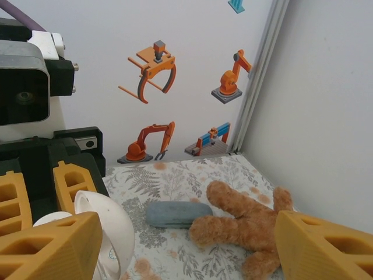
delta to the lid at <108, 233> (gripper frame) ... left: 4 cm, then down: 1 cm, then forward: 0 cm
